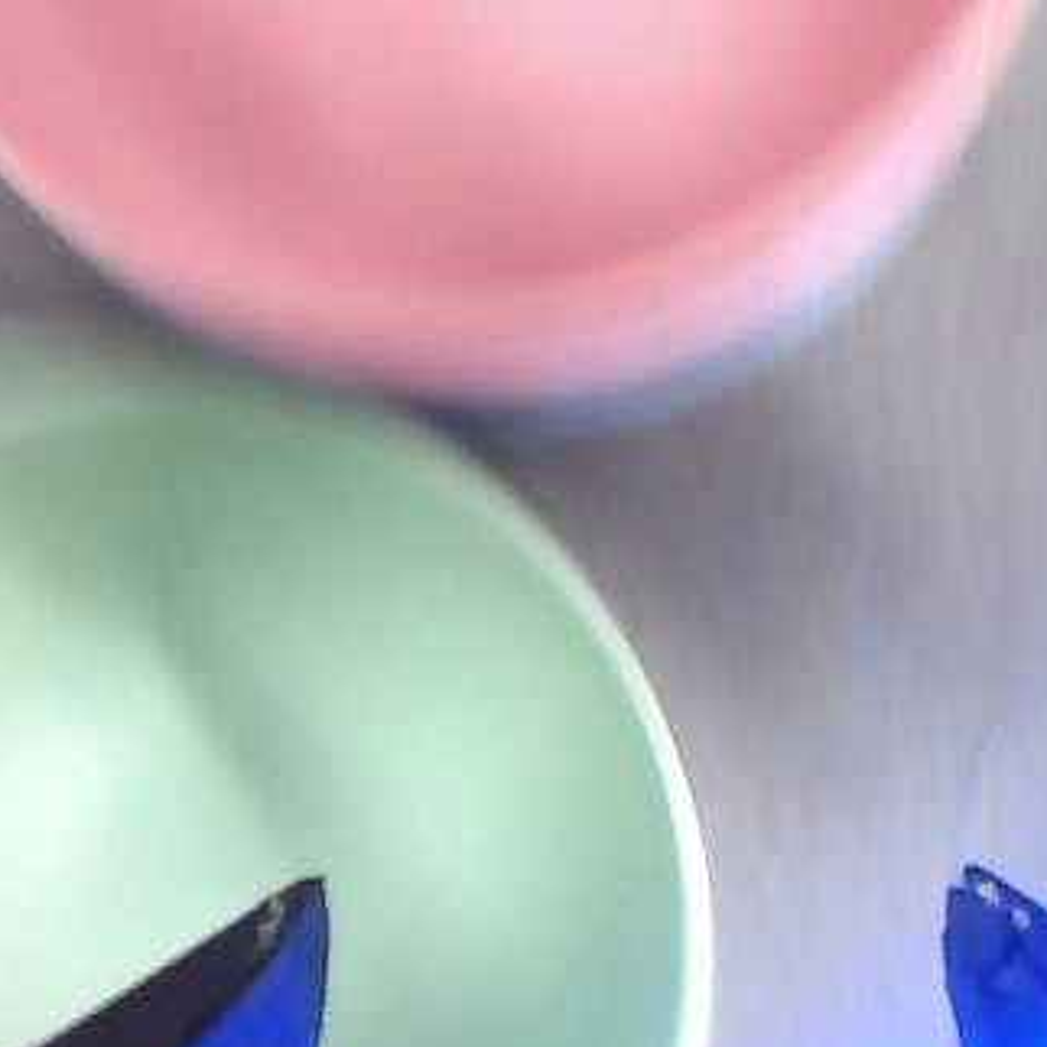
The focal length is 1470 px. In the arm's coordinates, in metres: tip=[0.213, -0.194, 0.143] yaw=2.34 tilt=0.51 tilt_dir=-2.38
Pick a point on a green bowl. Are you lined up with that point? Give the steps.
Green bowl: pixel (43, 638)
Spot straight below the gripper: (643, 899)
Error right in the image ≈ -0.096 m
Error up in the image ≈ 0.042 m
Image right, in the arm's axes = (cos(yaw), sin(yaw)) = (cos(2.34), sin(2.34)) = (-0.696, 0.718)
Image up, in the arm's axes = (-sin(yaw), cos(yaw)) = (-0.718, -0.696)
Move = error right * image right + error up * image up = -0.096 * (-0.696, 0.718) + 0.042 * (-0.718, -0.696) = (0.037, -0.098) m
New position = tip + move = (0.213, -0.194) + (0.037, -0.098) = (0.250, -0.292) m
Length of the move = sqrt(0.037^2 + (-0.098)^2) = 0.105 m
Lined up (within 0.02 m)? 0.105 >= 0.02, so no
